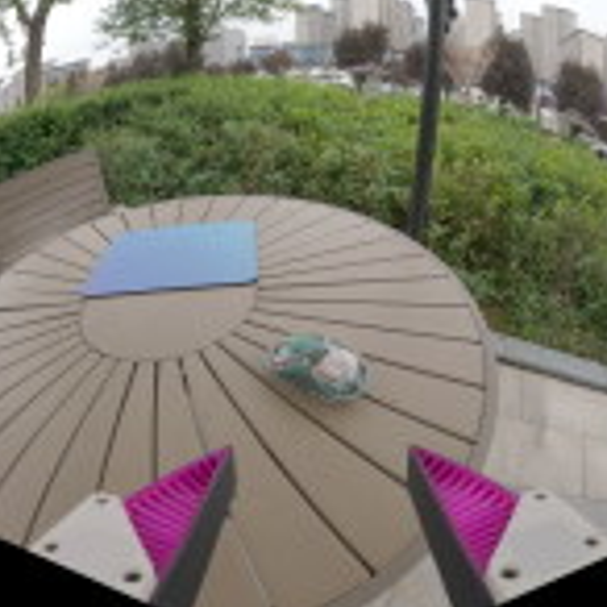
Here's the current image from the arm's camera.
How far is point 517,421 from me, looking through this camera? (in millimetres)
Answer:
1172 mm
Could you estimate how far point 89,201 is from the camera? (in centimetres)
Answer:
104.3 cm
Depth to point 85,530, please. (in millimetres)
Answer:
75 mm
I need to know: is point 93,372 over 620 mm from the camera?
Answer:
nope
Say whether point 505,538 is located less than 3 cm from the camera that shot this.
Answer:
nope
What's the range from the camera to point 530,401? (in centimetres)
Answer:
125.1 cm
